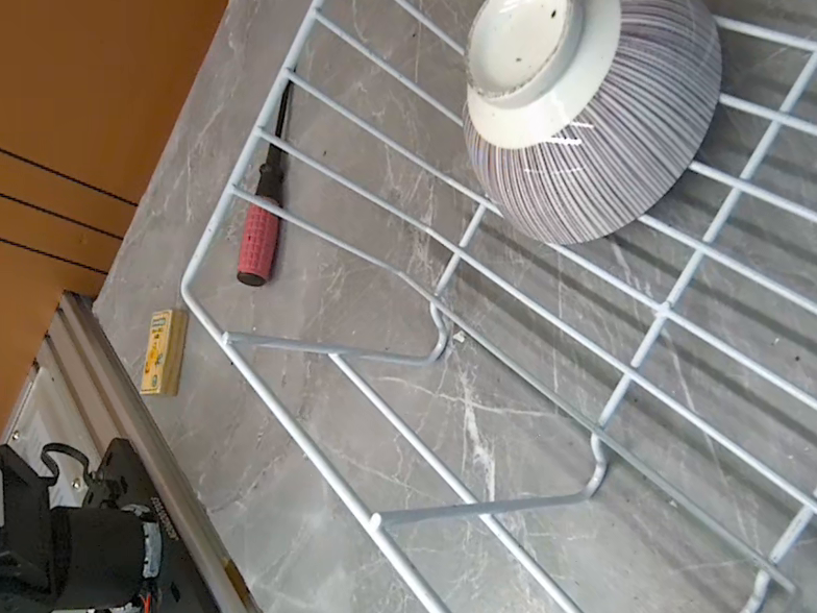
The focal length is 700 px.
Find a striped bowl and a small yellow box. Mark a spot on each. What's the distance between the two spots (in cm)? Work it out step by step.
Striped bowl: at (595, 57), depth: about 25.0 cm
Small yellow box: at (157, 348), depth: about 52.7 cm
Offset across the image: about 29.1 cm
Depth offset = 52.7 - 25.0 = 27.7 cm
Total distance = sqrt(offset across the image^2 + depth offset^2) = sqrt(29.1^2 + 27.7^2) = 40.2 cm
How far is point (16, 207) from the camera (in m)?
0.626
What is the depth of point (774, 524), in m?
0.253
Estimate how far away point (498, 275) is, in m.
0.353
